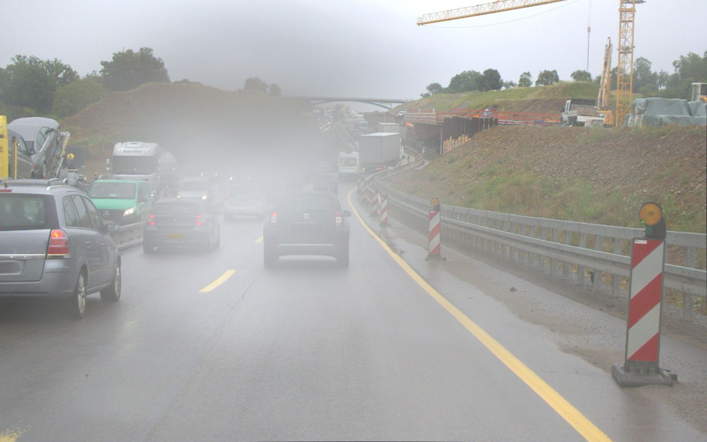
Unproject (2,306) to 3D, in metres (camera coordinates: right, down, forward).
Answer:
(-3.85, 0.99, 13.91)

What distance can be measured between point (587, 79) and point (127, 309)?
8351 mm

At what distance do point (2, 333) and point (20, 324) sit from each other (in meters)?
0.37

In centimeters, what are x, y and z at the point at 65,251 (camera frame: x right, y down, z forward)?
(-320, 38, 1413)

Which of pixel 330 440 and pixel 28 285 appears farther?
pixel 28 285

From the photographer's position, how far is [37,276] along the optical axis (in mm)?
14019

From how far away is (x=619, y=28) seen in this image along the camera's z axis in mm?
10501

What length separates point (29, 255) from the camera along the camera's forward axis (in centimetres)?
1401

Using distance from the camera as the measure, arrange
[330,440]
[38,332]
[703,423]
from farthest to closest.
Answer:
[38,332]
[703,423]
[330,440]

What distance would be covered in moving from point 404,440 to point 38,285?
7213 mm

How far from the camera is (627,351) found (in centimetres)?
1048

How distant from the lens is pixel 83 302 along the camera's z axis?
14498 millimetres

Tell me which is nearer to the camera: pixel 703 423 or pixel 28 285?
pixel 703 423

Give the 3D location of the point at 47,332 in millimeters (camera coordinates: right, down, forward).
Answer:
(-3381, 1280, 14062)

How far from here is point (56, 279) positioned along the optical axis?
14045 millimetres

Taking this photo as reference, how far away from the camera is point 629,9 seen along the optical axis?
10.5 meters

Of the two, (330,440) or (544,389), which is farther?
(544,389)

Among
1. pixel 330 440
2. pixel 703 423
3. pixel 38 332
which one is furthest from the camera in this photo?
pixel 38 332

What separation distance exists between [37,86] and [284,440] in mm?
7351

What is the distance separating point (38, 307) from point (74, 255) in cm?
70

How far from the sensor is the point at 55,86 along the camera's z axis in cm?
1406

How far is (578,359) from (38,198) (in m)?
6.58

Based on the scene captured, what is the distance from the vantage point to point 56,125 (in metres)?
14.2
